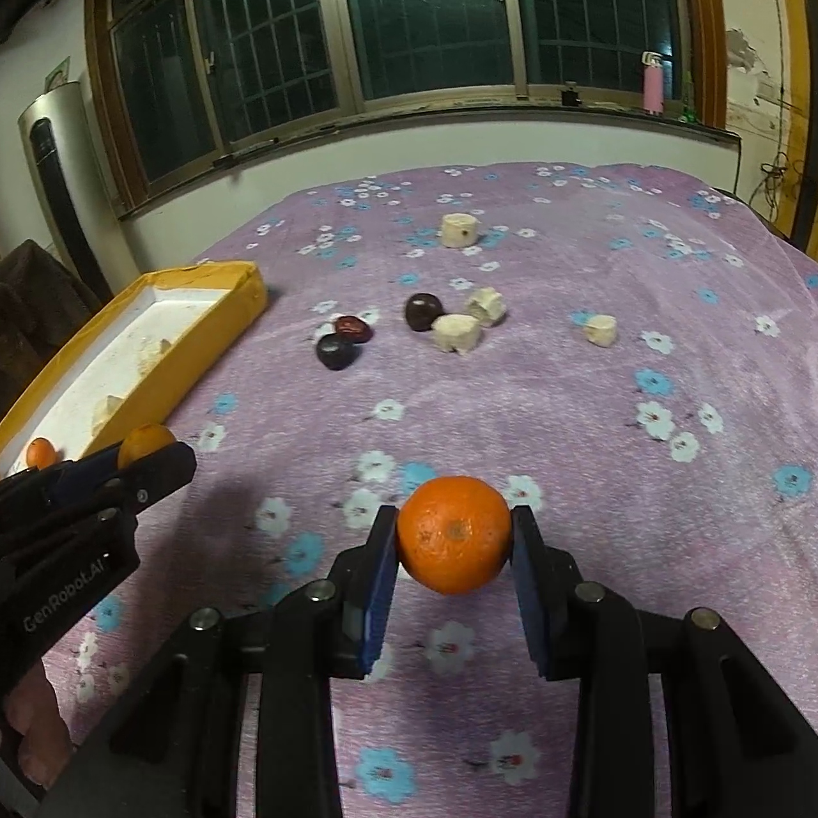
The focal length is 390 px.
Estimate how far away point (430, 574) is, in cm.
9.9
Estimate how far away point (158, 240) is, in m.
1.38
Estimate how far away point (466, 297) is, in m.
0.28
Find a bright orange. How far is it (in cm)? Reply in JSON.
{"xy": [454, 527], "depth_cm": 10.1}
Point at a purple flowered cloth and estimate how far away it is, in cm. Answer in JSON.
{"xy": [760, 457], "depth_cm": 15.2}
